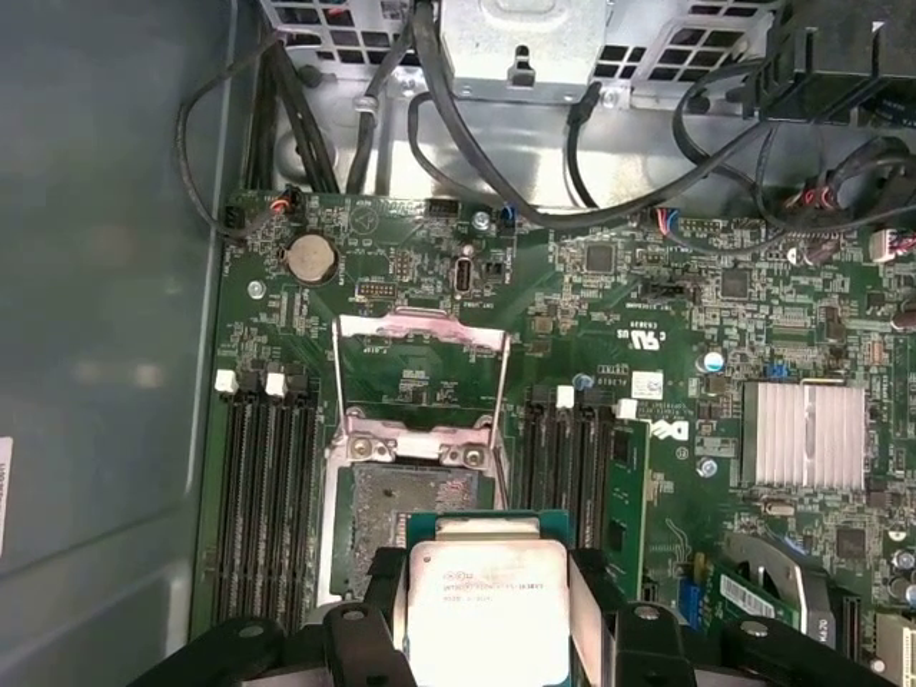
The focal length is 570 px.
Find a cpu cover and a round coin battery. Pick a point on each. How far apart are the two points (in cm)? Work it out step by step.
Cpu cover: pixel (422, 327), depth ≈ 24.1 cm
Round coin battery: pixel (309, 259), depth ≈ 23.9 cm
Gap in the image plane ≈ 5.5 cm
Depth gap = 24.1 - 23.9 = 0.2 cm
Distance = √(gap in the image plane² + depth gap²) = √(5.5² + 0.2²) = 5.5 cm
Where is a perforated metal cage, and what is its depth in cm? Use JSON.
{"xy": [692, 46], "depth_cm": 22.8}
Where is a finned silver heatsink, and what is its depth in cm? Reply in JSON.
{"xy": [802, 430], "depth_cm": 22.3}
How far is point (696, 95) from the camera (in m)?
0.262
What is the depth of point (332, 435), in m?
0.239
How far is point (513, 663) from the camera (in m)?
0.147
